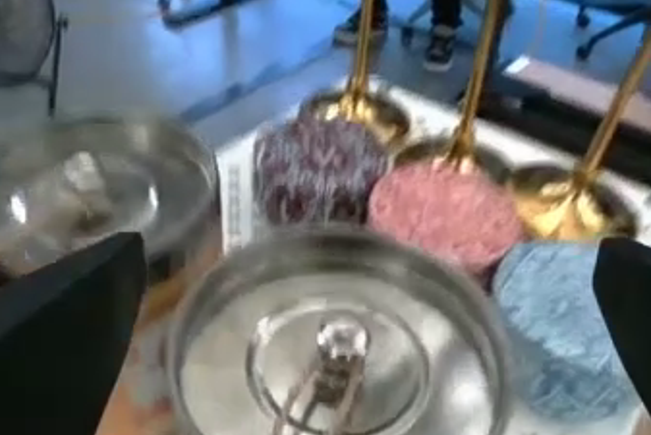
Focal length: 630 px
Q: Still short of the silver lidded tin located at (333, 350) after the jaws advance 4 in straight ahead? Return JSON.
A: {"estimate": false}
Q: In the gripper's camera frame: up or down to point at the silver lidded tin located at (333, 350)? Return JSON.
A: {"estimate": "down"}
